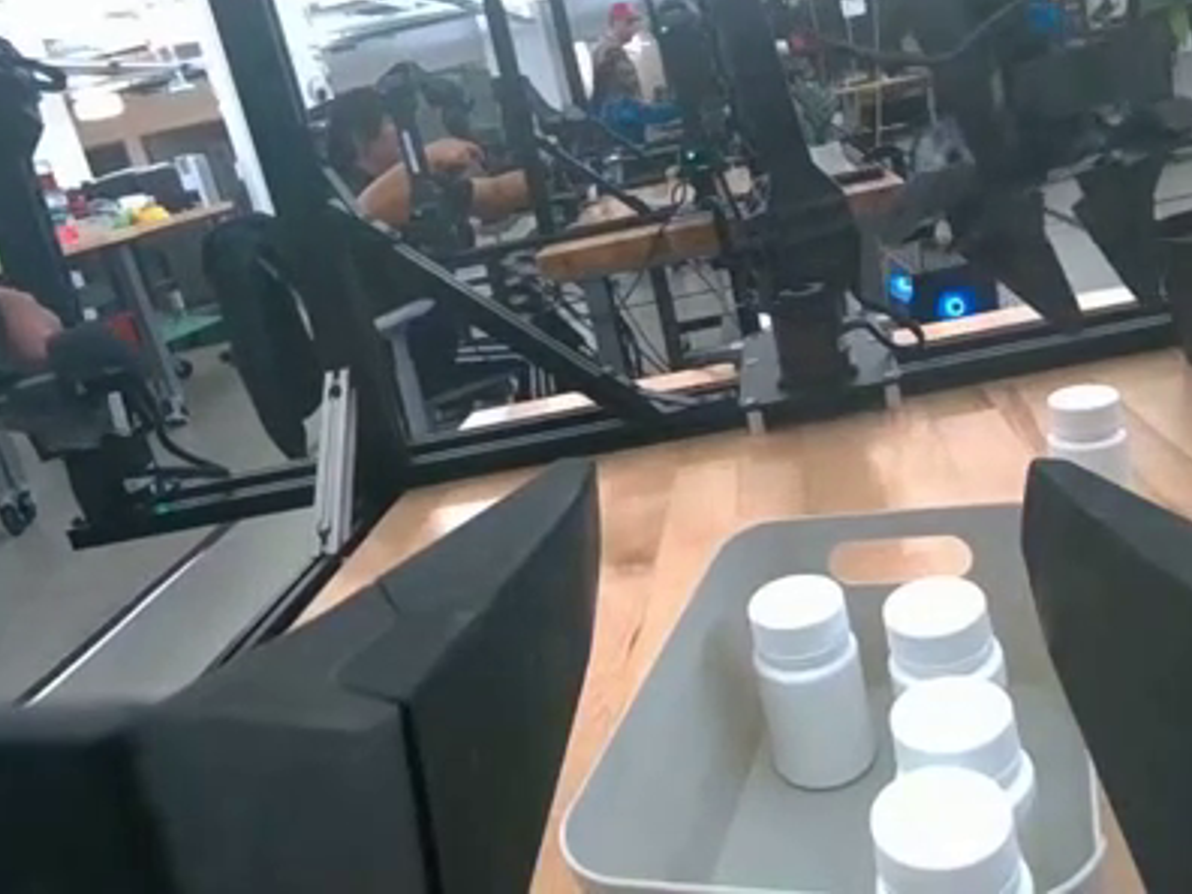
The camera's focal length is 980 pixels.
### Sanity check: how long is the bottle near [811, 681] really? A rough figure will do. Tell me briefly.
About 8 cm, I think.

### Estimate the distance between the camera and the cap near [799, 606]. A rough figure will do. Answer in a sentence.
The cap near [799, 606] sits about 37 cm away.

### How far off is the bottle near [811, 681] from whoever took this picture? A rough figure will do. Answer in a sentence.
I'd say 36 cm.

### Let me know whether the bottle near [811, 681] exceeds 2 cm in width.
Yes.

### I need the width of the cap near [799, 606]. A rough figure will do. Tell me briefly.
4 cm, roughly.

